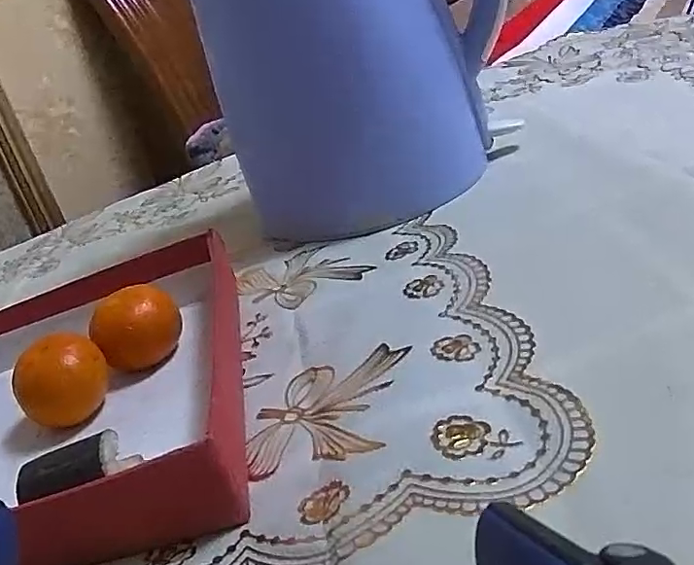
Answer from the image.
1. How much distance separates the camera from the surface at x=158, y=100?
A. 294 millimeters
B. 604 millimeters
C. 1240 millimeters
C
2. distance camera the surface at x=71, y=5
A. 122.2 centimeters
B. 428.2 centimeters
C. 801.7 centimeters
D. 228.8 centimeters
A
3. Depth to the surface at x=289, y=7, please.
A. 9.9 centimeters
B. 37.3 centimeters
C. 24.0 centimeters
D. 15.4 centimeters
B
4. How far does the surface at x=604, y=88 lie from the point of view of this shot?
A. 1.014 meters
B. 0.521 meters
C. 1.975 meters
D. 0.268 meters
B
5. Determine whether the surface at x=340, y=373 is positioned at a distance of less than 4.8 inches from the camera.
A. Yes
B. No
B
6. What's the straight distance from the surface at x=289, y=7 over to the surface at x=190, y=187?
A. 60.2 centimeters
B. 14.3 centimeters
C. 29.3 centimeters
C
